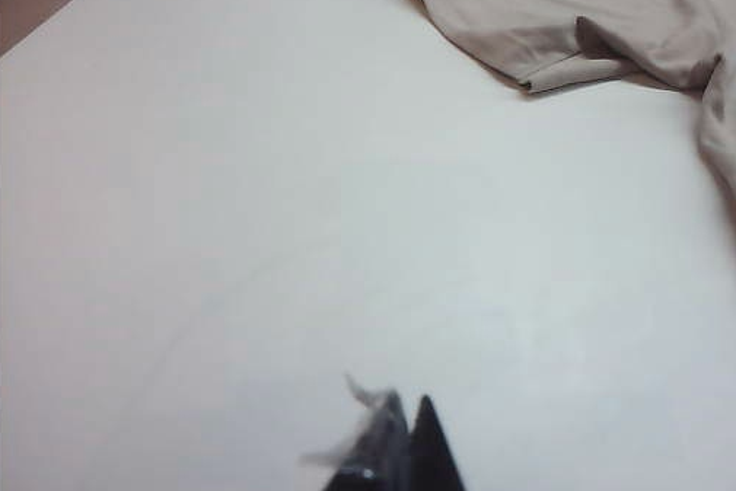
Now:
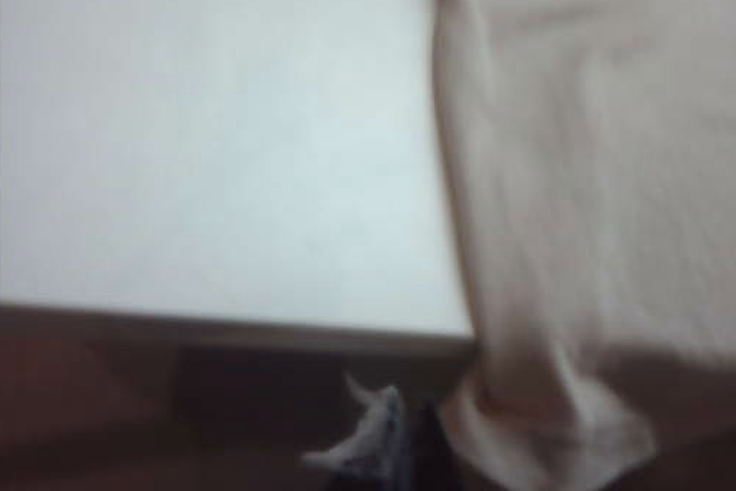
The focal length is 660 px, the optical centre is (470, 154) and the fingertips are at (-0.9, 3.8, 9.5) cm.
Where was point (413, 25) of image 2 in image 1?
[725, 273]
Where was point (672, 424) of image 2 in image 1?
out of view
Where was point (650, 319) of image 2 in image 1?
out of view
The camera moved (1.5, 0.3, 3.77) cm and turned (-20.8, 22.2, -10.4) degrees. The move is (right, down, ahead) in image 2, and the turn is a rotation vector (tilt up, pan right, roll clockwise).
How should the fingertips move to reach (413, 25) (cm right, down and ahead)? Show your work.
Match in image 1: (725, 273)
Lens distortion: small
With the camera's turn undone = (725, 273) rotated by (20.8, -22.2, 10.4) degrees = (453, 48)
Disparity in x = 453 − 413 = 40 px
Pixels from centre = 453 − 470 = -17 px
Depth = (focal length × move right − pixels from centre × move ahead) ÷ disparity = (660 × 1.5 − (-17) × 3.77) ÷ 40 = (990 − (-64.09)) ÷ 40 = 1054.09 ÷ 40 = 26.4 cm
Right of the camera = (x − centre x) × depth ÷ focal length = (413 − 470) × 26.4 ÷ 660 = -2.3 cm
Down from the camera = (y − centre y) × depth ÷ focal length = (25 − 154) × 26.4 ÷ 660 = -5.2 cm
From the fingertips = (right, down, depth) − fingertips = (-2.3, -5.2, 26.4) − (-0.9, 3.8, 9.5) = (-1.4, -9.0, 16.9) cm
Between the fingers? no
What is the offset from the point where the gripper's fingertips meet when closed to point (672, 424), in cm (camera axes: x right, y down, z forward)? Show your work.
Match in image 1: out of view, so can't triangulate
Estimated depth ≈ 27.6 cm
Right of the camera = (x − centre x) × depth ÷ focal length = (672 − 470) × 27.6 ÷ 660 = 8.4 cm
Down from the camera = (y − centre y) × depth ÷ focal length = (424 − 154) × 27.6 ÷ 660 = 11.3 cm
From the fingertips = (right, down, depth) − fingertips = (8.4, 11.3, 27.6) − (-0.9, 3.8, 9.5) = (9.3, 7.5, 18.1) cm
Between the fingers? no
